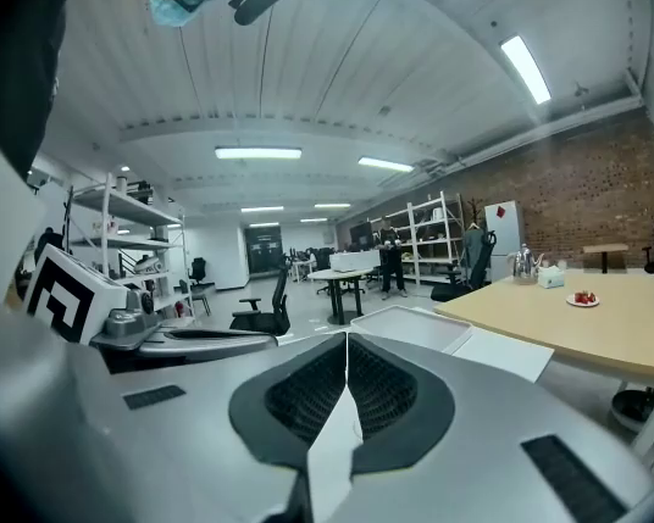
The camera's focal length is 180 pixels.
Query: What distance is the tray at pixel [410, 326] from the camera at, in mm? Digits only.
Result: 628
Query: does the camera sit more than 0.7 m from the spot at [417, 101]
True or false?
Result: true
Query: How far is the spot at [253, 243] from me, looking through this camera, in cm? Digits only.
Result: 619.2
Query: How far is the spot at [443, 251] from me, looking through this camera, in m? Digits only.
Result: 3.713
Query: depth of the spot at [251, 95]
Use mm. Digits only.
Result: 1522
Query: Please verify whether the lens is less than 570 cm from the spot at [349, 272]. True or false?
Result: true
